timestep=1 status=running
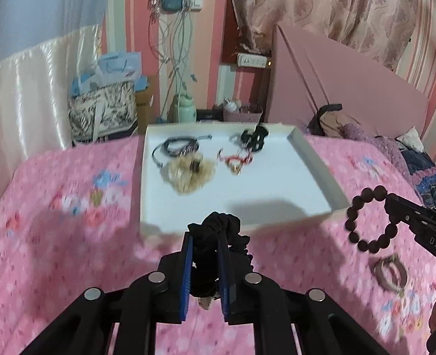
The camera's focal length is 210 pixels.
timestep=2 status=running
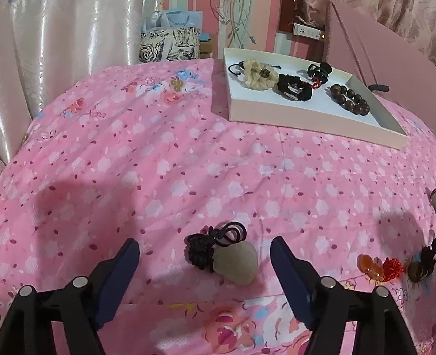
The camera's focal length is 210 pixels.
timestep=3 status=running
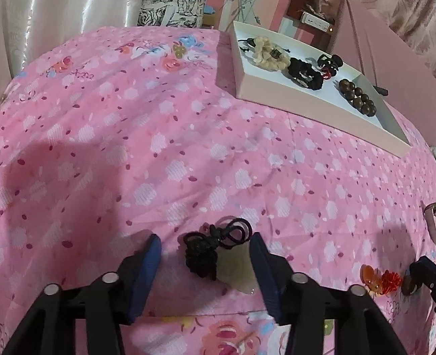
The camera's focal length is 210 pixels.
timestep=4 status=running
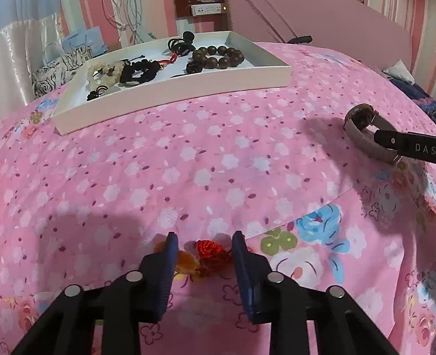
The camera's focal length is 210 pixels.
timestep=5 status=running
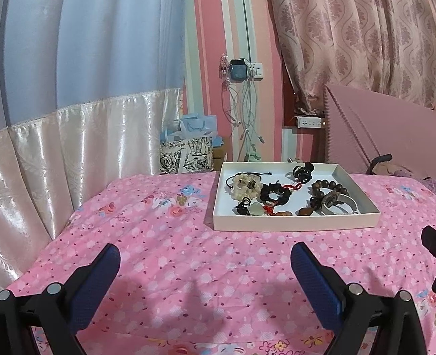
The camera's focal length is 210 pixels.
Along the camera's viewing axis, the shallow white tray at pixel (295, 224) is 33 cm out.
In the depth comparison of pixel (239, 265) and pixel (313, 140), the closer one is pixel (239, 265).
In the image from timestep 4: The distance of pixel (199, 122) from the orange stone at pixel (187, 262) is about 15 cm.
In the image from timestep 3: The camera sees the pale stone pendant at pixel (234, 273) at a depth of 12 cm.
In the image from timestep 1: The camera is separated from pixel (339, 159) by 43 cm.
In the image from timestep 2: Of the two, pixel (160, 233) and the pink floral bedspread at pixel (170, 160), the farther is the pink floral bedspread at pixel (170, 160).
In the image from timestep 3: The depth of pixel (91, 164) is 12 cm.
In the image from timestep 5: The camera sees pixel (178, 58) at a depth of 100 cm.
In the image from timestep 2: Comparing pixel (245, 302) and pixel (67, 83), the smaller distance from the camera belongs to pixel (245, 302).
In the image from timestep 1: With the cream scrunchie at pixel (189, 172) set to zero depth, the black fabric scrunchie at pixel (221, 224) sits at -21 cm.
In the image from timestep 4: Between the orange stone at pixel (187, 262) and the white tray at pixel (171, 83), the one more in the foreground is the orange stone.
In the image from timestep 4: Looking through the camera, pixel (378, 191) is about 16 cm away.
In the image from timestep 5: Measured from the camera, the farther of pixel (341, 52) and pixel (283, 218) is pixel (341, 52).
